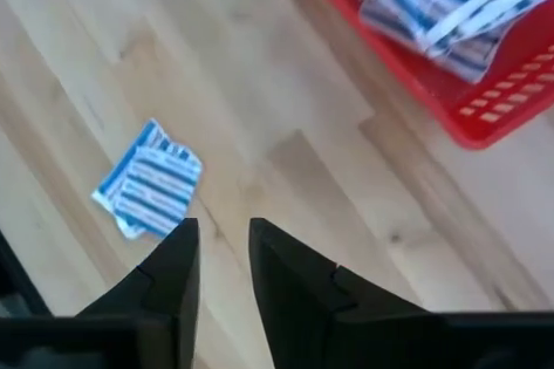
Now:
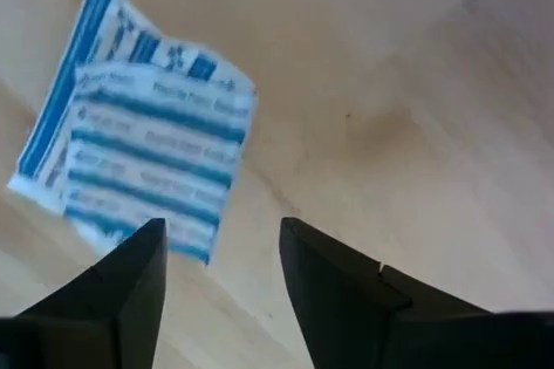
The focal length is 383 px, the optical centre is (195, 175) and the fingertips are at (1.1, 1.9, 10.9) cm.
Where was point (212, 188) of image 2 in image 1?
[180, 205]
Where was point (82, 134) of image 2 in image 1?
[131, 175]
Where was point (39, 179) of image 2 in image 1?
[106, 194]
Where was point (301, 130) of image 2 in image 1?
[219, 185]
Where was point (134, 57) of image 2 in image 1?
[159, 148]
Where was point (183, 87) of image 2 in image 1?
[176, 161]
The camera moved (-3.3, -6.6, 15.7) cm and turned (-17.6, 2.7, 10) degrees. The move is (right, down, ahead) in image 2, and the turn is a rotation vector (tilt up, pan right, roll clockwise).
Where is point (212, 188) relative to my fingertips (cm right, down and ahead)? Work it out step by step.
Same point in image 1: (180, 205)
Lens distortion: small
Corrected for the turn = (180, 205) rotated by (17.6, -2.7, -10) degrees = (156, 90)
Disparity in y = 90 - 188 = -98 px
Pixels from centre = 90 - 175 = -85 px
Depth = (focal length * move down - pixels from centre * move ahead) / disparity = (383 * (-6.6) - (-85) * 15.7) / (-98) = (-2527.8 - (-1334.5)) / (-98) = -1193.3 / (-98) = 12.2 cm
Right of the camera = (x - centre x) * depth / focal length = (212 - 195) * 12.2 / 383 = 0.5 cm
Down from the camera = (y - centre y) * depth / focal length = (188 - 175) * 12.2 / 383 = 0.4 cm
Offset = (right, down, depth) - fingertips = (0.5, 0.4, 12.2) - (1.1, 1.9, 10.9) = (-0.6, -1.5, 1.3) cm
If I closed now, would that point be between the fingertips? no
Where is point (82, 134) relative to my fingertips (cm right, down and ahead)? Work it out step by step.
Same point in image 1: (131, 175)
Lens distortion: small
Corrected for the turn = (131, 175) rotated by (17.6, -2.7, -10) degrees = (99, 67)
Disparity in y = 67 - 134 = -67 px
Pixels from centre = 67 - 175 = -108 px
Depth = (focal length * move down - pixels from centre * move ahead) / disparity = (383 * (-6.6) - (-108) * 15.7) / (-67) = (-2527.8 - (-1695.6)) / (-67) = -832.2 / (-67) = 12.4 cm
Right of the camera = (x - centre x) * depth / focal length = (82 - 195) * 12.4 / 383 = -3.7 cm
Down from the camera = (y - centre y) * depth / focal length = (134 - 175) * 12.4 / 383 = -1.3 cm
Offset = (right, down, depth) - fingertips = (-3.7, -1.3, 12.4) - (1.1, 1.9, 10.9) = (-4.8, -3.2, 1.5) cm
If I closed now, would that point be between the fingertips? no
